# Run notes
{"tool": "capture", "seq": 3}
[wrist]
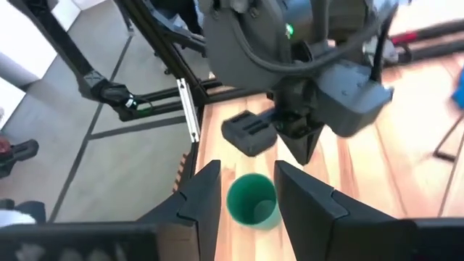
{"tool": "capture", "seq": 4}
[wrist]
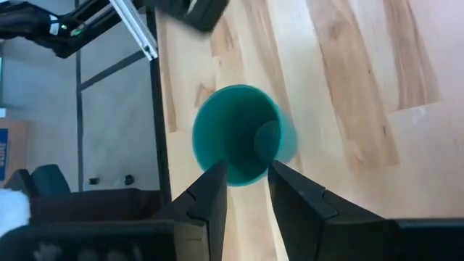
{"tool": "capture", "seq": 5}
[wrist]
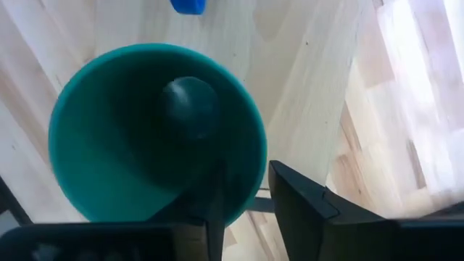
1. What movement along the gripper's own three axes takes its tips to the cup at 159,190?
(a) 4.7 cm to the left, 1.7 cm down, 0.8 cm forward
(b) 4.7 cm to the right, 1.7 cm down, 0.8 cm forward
a
